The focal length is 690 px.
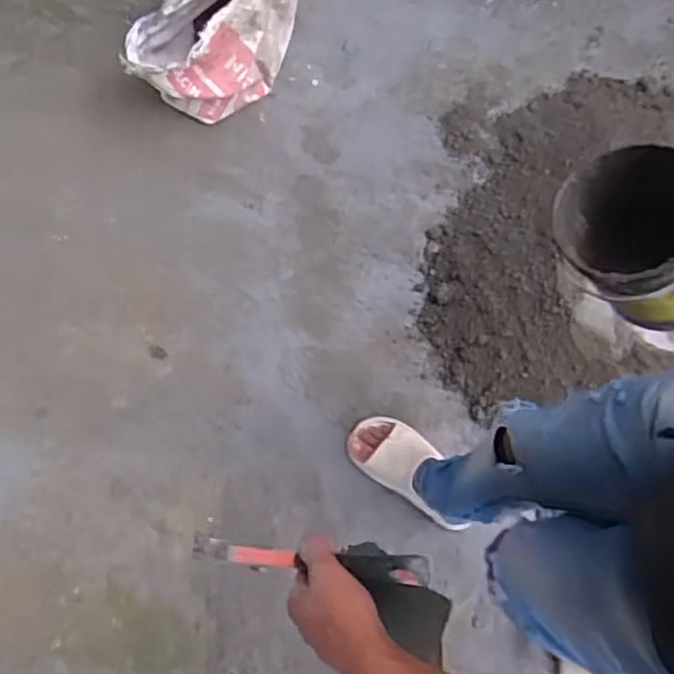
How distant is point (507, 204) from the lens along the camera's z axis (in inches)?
55.94

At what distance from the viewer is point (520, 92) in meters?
1.504

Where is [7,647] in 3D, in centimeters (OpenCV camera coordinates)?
(-53.1, 49.6, 110.1)

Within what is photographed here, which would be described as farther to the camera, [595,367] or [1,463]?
[595,367]

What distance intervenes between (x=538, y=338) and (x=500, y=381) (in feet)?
0.351

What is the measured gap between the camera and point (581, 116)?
143.8cm

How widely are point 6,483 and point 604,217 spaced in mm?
1012

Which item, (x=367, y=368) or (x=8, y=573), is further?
(x=367, y=368)

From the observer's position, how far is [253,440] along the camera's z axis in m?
1.313

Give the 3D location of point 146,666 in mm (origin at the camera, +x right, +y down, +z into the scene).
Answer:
(-324, 553, 1187)

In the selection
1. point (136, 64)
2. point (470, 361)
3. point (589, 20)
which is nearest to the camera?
point (136, 64)

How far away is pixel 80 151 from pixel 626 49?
3.928 ft

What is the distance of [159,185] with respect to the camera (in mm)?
1334

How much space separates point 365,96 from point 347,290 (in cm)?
44.1

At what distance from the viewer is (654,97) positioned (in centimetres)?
147.0

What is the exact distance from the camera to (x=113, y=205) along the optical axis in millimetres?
1297

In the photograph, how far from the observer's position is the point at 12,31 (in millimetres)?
1292

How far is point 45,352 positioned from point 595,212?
3.021ft

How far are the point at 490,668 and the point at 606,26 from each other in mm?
1342

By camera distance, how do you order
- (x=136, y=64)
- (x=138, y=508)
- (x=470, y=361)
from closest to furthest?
(x=136, y=64) → (x=138, y=508) → (x=470, y=361)

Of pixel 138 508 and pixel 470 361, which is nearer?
pixel 138 508

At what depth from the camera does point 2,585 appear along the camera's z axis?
1117 mm

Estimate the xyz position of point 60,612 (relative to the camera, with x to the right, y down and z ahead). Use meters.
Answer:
(-0.461, 0.455, 1.142)
